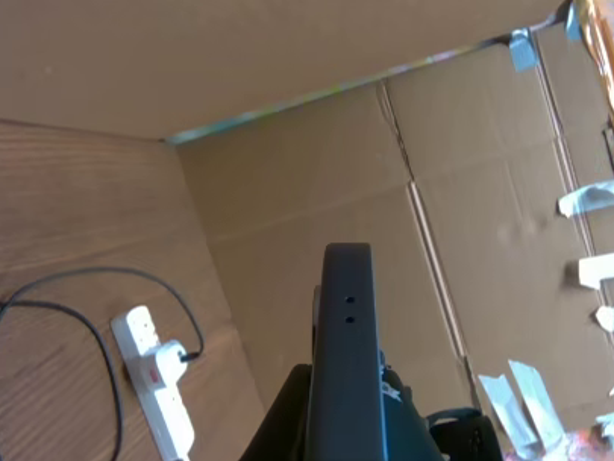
depth of the spot at pixel (540, 443) (centimetres) ... 100.5
the spot at pixel (43, 340) distance from viewpoint (centimetres) ... 53.9
the spot at pixel (588, 388) distance from viewpoint (centimetres) ... 97.8
camera range to the spot at pixel (502, 244) (centimetres) ... 96.1
camera depth of the spot at pixel (410, 79) (centimetres) ... 94.6
the spot at pixel (344, 117) camera distance (centimetres) ... 97.0
range to the spot at pixel (211, 178) (centimetres) ... 102.3
